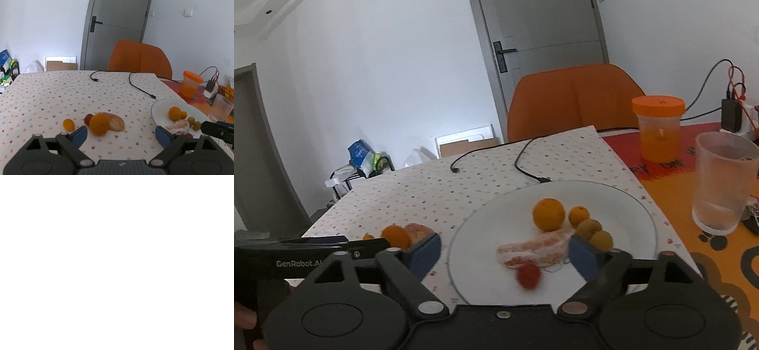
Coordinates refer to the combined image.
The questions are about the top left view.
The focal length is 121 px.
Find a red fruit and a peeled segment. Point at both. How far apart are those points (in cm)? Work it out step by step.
Red fruit: pixel (88, 118), depth ≈ 25.1 cm
Peeled segment: pixel (116, 123), depth ≈ 26.6 cm
Difference across the image ≈ 6.2 cm
Depth difference = 26.6 - 25.1 = 1.5 cm
Distance = √(difference across the image² + depth difference²) = √(6.2² + 1.5²) = 6.4 cm
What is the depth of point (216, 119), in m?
0.346
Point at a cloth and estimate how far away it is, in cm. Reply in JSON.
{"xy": [42, 95], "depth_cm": 31.2}
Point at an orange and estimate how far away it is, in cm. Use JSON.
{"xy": [99, 124], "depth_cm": 22.8}
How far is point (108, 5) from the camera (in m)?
1.299
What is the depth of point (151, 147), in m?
0.238
